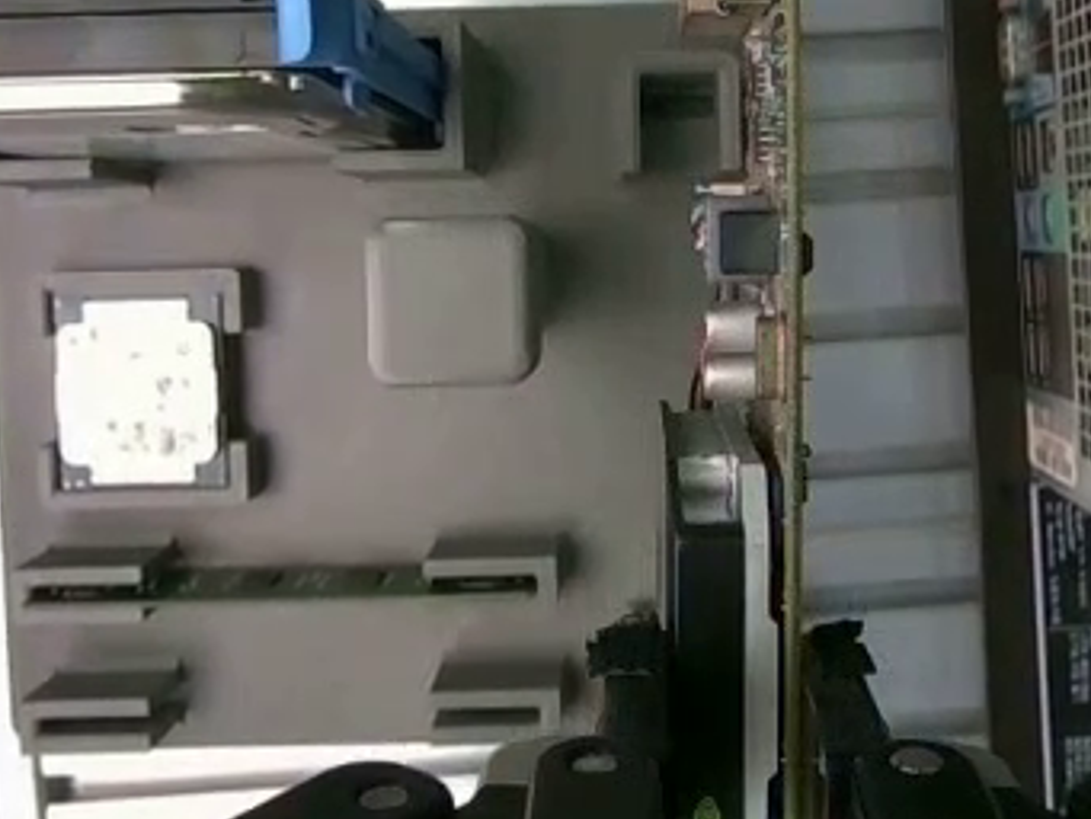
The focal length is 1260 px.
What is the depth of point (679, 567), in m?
0.142
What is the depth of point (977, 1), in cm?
34.0
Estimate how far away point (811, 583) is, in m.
0.365
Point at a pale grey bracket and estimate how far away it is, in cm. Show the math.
Pixel: (75, 711)
Edges: (101, 672), (103, 748)
Apparent size = √((103 − 101)² + (748 − 672)²) = 76 px
Physical size ≈ 2.2 cm
Depth = focal length × physical size / apparent size = 1260 × 2.2 / 76 = 36.5 cm
